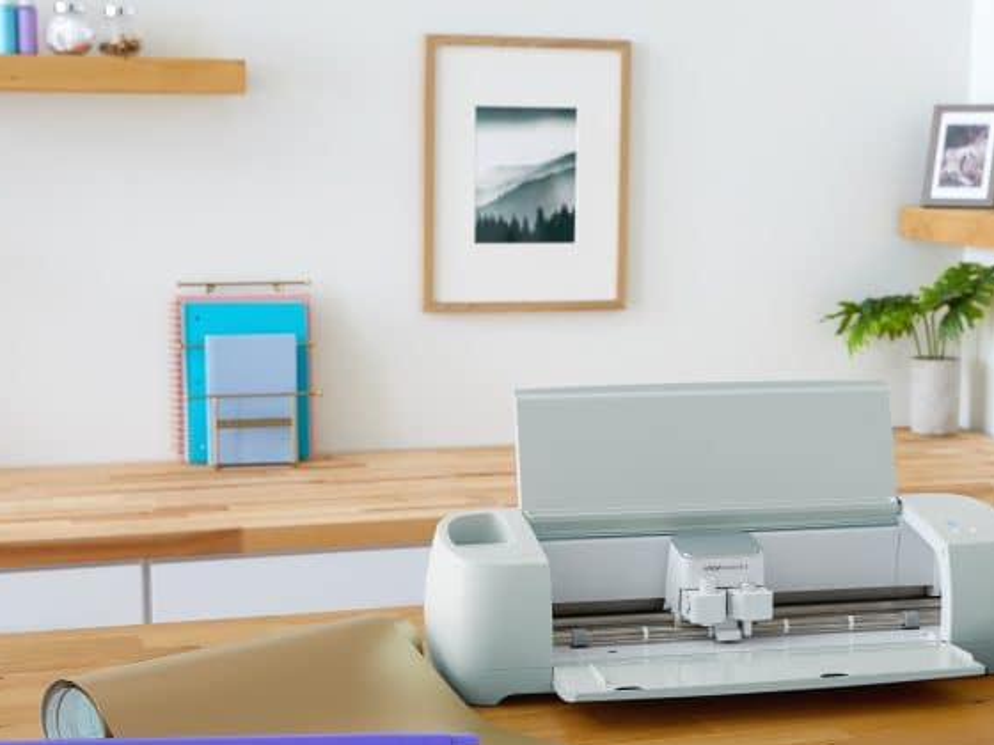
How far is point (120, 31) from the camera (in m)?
3.441
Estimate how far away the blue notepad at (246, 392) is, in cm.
360.4
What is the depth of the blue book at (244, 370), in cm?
360.7
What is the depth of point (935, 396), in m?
4.098
